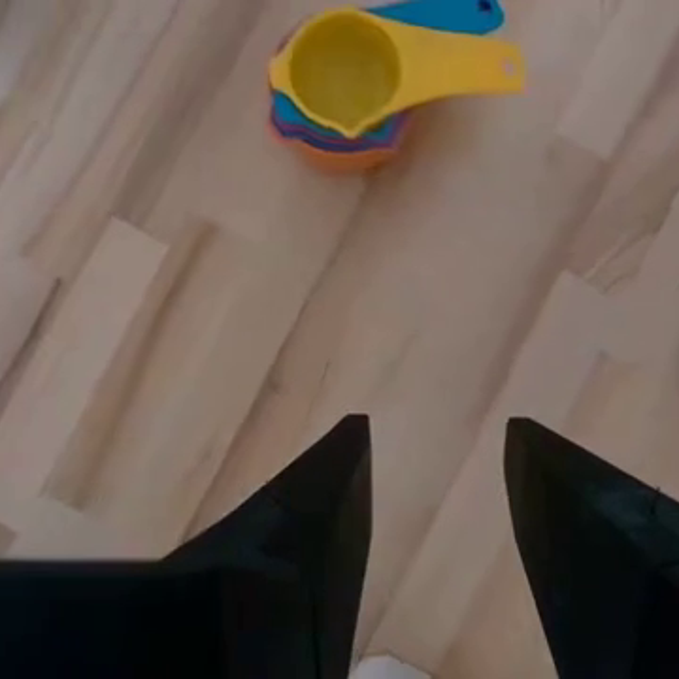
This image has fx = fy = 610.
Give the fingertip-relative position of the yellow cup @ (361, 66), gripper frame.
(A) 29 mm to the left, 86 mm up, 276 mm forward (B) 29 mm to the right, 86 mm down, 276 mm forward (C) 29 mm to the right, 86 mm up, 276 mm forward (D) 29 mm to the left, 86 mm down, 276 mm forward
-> (A)
